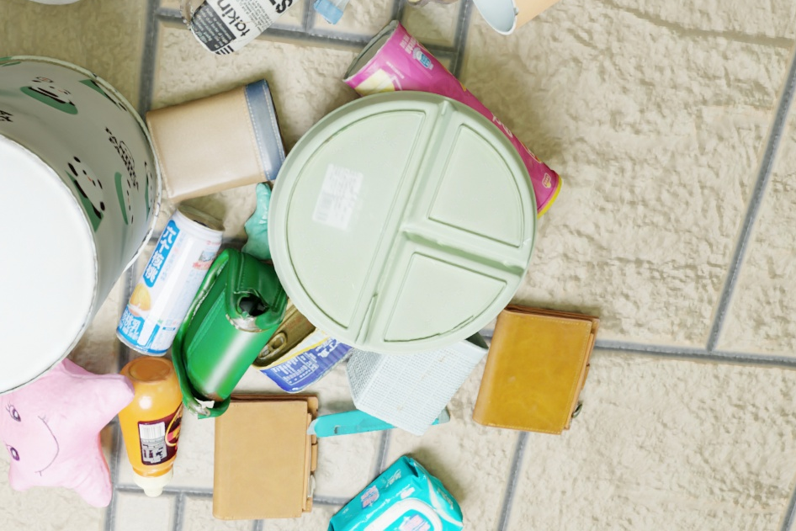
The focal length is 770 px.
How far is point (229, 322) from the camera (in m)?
0.661
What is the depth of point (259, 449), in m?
0.772
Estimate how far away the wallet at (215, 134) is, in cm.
69.5
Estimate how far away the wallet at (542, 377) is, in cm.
78.6
